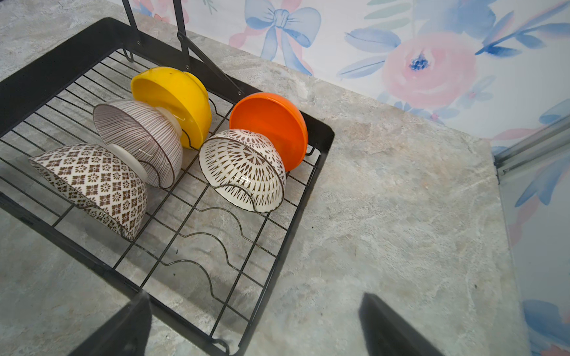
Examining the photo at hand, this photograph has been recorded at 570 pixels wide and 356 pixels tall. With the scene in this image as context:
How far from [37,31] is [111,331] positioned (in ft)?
1.979

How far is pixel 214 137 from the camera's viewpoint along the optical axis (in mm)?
229

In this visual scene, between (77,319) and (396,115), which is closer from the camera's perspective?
(77,319)

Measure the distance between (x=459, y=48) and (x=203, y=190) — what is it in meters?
0.446

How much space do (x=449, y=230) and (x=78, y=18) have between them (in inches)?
30.60

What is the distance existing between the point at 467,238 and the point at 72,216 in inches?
22.44

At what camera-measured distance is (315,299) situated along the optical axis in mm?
286

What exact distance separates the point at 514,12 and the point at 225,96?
16.20 inches

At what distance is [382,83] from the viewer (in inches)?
17.96

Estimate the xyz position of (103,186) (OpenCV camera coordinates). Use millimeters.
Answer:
(-163, 7, 178)

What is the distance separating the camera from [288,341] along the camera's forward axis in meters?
0.258

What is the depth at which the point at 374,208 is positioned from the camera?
366 millimetres

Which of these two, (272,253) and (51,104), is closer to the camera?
(272,253)

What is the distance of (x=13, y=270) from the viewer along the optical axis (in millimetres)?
214

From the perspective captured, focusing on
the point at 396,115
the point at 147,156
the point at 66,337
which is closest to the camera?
the point at 66,337

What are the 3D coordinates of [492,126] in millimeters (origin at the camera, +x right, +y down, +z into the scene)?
(383, -90, 471)

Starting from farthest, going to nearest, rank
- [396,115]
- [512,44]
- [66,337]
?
1. [396,115]
2. [512,44]
3. [66,337]

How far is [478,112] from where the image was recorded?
0.456m

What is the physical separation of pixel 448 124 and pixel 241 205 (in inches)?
17.71

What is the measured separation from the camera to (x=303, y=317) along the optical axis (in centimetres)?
27.3

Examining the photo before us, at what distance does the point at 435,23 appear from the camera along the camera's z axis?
36.8 centimetres

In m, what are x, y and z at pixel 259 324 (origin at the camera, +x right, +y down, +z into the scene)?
(-0.032, 0.163, 0.258)

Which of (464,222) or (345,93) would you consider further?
(345,93)
